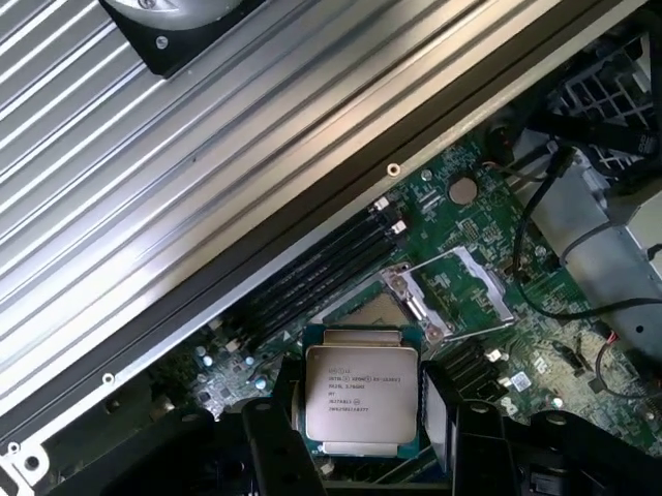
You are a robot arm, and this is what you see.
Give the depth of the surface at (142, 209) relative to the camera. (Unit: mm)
Approx. 333 mm.
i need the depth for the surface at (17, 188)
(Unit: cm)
Approx. 33.6 cm.
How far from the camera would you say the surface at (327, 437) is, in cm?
Approx. 13.8 cm.
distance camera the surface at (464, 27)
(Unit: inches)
Approx. 12.3 in.
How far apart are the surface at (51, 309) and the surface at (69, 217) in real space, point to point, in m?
Approx. 0.078 m.
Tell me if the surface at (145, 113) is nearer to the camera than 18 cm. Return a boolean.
False
